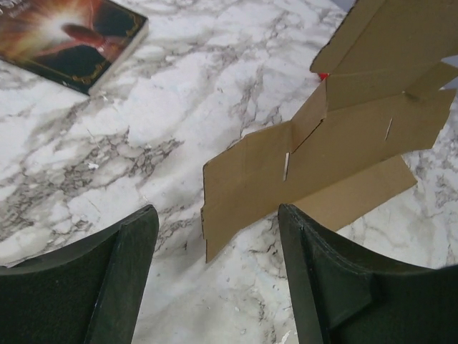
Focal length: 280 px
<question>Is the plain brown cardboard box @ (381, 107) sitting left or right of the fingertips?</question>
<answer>Right, no doubt.</answer>
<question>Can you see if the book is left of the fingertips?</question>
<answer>Yes.</answer>
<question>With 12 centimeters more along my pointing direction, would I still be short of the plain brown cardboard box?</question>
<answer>Yes.</answer>
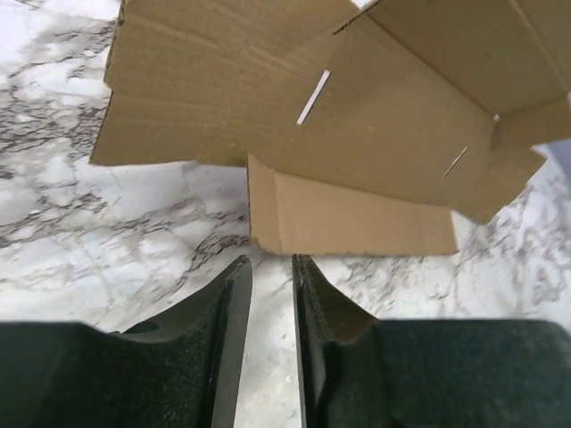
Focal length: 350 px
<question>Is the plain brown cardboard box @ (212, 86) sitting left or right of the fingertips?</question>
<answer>Left, no doubt.</answer>
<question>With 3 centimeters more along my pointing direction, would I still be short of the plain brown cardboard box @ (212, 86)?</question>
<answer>Yes.</answer>
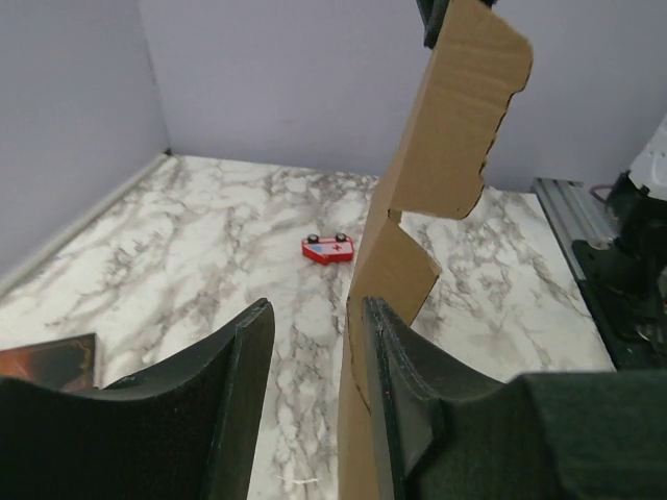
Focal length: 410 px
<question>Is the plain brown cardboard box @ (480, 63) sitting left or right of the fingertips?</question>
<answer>Right, no doubt.</answer>
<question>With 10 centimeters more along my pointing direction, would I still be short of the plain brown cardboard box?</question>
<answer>No.</answer>
